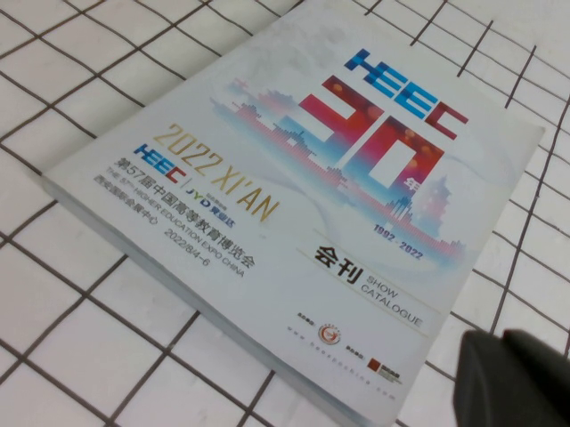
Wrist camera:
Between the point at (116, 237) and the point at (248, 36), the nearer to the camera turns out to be the point at (116, 237).
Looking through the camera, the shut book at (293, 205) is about 31.3 centimetres away.
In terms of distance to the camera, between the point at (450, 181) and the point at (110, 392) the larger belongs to the point at (450, 181).
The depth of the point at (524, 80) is 48.8 centimetres.
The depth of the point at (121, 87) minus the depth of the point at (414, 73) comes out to -7.8 centimetres.
